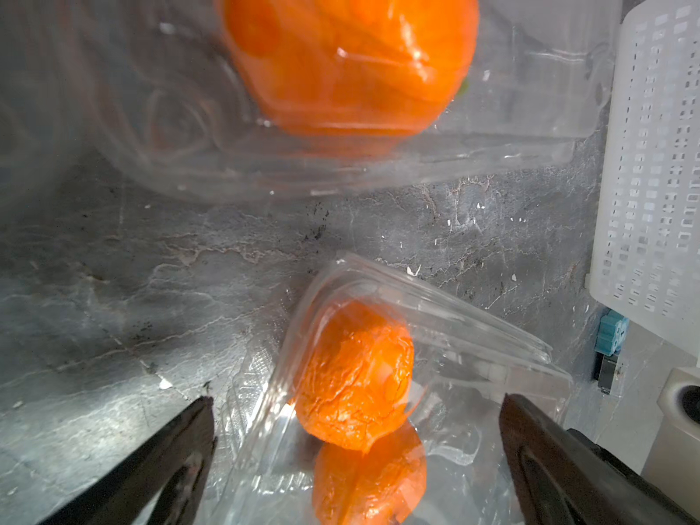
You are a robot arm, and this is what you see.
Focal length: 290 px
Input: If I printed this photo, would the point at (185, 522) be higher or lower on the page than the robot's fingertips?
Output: lower
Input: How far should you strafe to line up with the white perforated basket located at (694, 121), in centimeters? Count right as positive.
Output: 27.1
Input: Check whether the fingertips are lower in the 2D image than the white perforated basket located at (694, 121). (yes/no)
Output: yes
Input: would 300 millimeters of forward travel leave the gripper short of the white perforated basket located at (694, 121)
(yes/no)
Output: no
